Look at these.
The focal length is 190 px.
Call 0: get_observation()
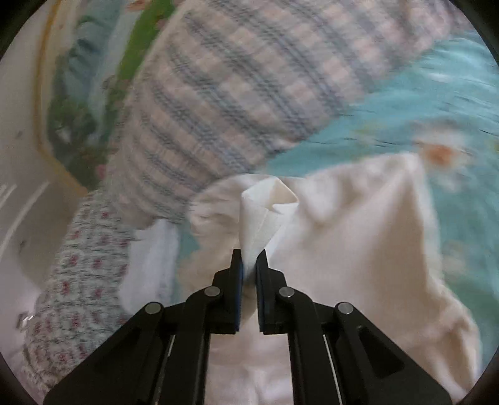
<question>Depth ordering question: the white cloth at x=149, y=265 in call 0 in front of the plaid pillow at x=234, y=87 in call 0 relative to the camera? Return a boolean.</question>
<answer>false</answer>
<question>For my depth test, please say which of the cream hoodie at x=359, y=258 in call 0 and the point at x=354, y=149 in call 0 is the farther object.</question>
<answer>point at x=354, y=149 in call 0</answer>
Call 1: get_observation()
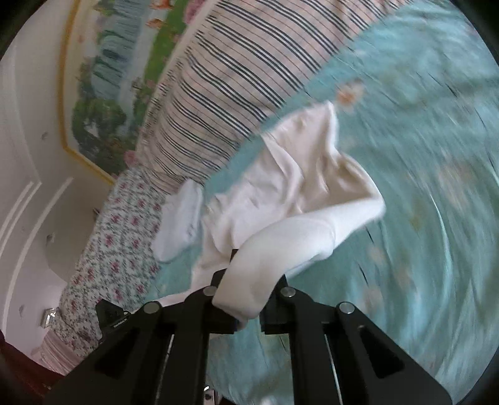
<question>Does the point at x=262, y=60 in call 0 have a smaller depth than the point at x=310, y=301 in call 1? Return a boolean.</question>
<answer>false</answer>
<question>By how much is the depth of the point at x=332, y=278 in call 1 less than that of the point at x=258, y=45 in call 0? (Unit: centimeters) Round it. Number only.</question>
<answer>8</answer>
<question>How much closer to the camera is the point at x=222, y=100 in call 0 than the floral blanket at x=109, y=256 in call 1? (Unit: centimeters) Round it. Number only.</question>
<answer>30</answer>
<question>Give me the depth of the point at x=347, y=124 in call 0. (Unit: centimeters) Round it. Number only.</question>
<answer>27</answer>
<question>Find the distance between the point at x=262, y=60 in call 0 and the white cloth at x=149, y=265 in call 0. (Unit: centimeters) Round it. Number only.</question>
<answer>61</answer>
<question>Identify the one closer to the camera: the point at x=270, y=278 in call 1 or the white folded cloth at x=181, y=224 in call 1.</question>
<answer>point at x=270, y=278 in call 1</answer>
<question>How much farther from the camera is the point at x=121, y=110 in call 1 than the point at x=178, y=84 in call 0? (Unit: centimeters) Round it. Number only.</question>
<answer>54</answer>
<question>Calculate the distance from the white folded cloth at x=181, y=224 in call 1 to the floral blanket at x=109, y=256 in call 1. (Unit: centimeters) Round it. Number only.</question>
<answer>35</answer>
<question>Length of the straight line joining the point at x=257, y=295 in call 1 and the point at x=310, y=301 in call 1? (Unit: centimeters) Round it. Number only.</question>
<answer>2</answer>
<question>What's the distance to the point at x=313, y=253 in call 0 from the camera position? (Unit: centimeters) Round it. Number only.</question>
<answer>24</answer>
